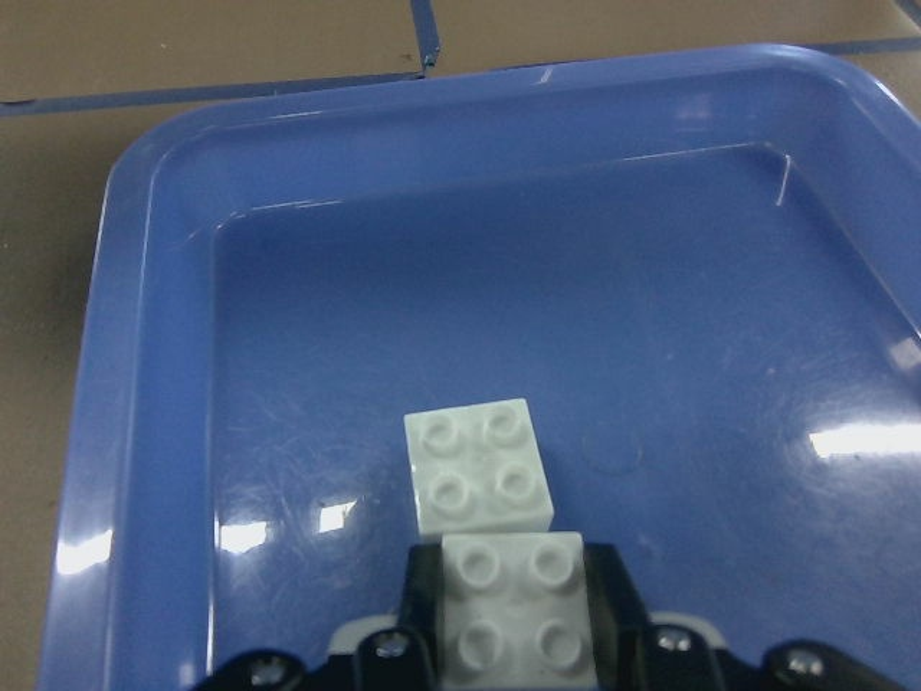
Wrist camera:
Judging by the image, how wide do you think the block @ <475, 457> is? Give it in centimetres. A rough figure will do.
3 cm.
